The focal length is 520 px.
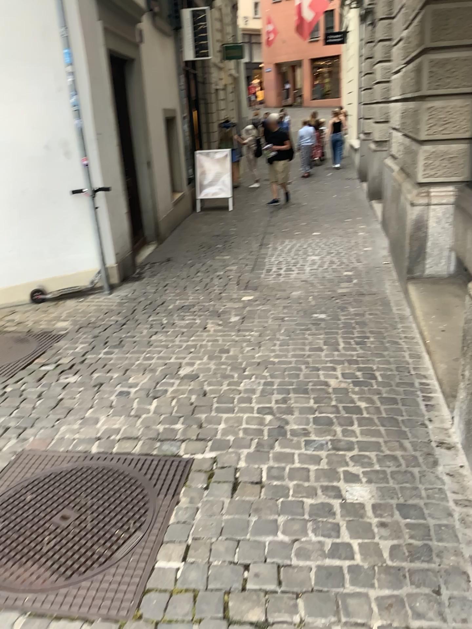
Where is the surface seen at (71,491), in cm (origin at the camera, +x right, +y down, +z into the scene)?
(-66, 74, 210)

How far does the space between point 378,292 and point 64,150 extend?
3.01 meters

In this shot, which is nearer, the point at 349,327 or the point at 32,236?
the point at 349,327

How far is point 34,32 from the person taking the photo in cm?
423

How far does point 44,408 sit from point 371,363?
188 cm

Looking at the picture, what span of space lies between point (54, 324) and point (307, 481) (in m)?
2.72

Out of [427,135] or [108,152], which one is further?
[108,152]

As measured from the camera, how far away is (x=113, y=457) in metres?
2.31

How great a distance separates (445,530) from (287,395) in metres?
1.15

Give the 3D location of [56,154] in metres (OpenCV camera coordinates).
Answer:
(-1.55, -1.33, 4.56)

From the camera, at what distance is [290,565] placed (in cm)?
166

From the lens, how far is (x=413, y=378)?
2920 millimetres

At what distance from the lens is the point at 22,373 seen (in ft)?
10.7

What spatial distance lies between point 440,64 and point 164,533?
3.64m

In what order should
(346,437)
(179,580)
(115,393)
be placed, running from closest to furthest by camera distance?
(179,580)
(346,437)
(115,393)

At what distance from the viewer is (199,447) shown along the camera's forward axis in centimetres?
234

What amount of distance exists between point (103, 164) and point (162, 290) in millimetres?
1263

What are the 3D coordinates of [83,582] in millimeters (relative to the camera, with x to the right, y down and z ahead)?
(-478, 869, 1657)

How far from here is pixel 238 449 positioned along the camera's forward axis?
2309mm

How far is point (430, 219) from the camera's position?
13.4 feet

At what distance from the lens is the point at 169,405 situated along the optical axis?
2750mm

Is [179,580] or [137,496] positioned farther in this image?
[137,496]

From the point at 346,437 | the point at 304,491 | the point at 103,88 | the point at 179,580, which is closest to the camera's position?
the point at 179,580
